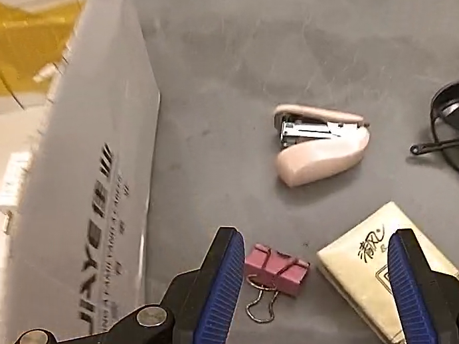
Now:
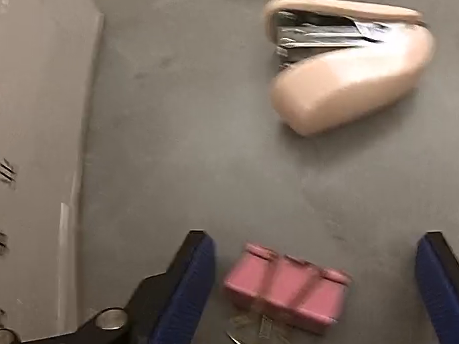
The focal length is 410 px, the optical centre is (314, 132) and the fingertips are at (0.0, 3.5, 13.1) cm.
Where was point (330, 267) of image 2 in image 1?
[300, 259]
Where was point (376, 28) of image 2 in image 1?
[338, 127]
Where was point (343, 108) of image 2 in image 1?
[315, 173]
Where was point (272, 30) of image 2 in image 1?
[276, 123]
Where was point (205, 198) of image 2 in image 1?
[230, 218]
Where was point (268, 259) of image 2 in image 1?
[266, 252]
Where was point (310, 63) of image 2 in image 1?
[297, 145]
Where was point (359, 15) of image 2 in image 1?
[329, 118]
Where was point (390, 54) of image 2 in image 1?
[345, 143]
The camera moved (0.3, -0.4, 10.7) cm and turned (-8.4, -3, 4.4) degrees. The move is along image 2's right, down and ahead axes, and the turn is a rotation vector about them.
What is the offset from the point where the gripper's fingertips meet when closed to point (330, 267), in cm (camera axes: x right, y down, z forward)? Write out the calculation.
Same point in image 1: (300, 259)
Lens distortion: small
With the camera's turn undone = (300, 259) rotated by (8.4, 3, -4.4) degrees = (329, 195)
Parallax in y = 195 − 267 = -72 px
Pixels from centre = 195 − 132 = 63 px
Depth = (focal length × move down − pixels from centre × move ahead) ÷ parallax = (410 × (-0.4) − 63 × 10.7) ÷ (-72) = (-164 − 674.1) ÷ (-72) = -838.1 ÷ (-72) = 11.6 cm
Right of the camera ≈ 0.5 cm
Down from the camera ≈ 4.0 cm
Offset = (right, down, depth) − fingertips = (0.5, 4.0, 11.6) − (0.0, 3.5, 13.1) = (0.5, 0.5, -1.5) cm
Between the fingers? yes
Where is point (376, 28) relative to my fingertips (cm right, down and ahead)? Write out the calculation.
Same point in image 1: (338, 127)
Lens distortion: too large to triangulate
Depth ≈ 14.1 cm
Right of the camera = (x − centre x) × depth ÷ focal length = (376 − 314) × 14.1 ÷ 410 = 2.1 cm
Down from the camera = (y − centre y) × depth ÷ focal length = (28 − 132) × 14.1 ÷ 410 = -3.6 cm
Offset = (right, down, depth) − fingertips = (2.1, -3.6, 14.1) − (0.0, 3.5, 13.1) = (2.1, -7.1, 1.0) cm
Between the fingers? no
